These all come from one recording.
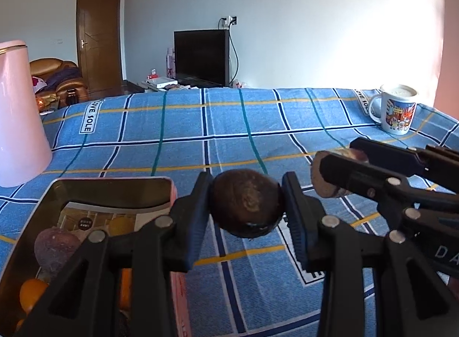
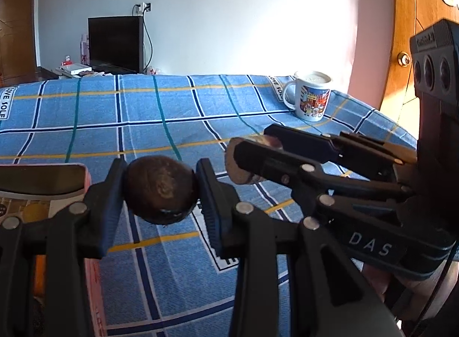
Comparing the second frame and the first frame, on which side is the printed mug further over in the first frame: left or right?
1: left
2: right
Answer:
2
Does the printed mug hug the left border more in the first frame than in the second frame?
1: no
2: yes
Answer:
1
